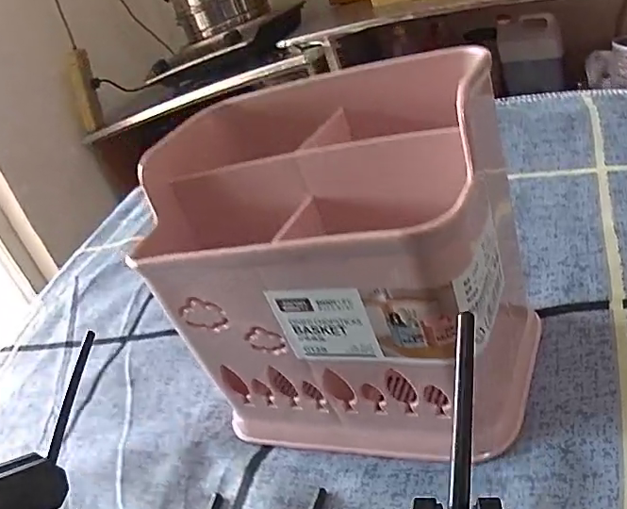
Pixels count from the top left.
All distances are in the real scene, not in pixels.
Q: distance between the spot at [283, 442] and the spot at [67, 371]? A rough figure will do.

Around 23 cm.

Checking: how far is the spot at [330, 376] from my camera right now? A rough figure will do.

The depth is 23 cm.

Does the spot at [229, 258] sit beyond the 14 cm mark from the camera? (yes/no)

yes

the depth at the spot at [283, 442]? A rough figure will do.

It's about 27 cm away.

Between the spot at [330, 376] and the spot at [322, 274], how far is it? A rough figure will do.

It's about 5 cm.

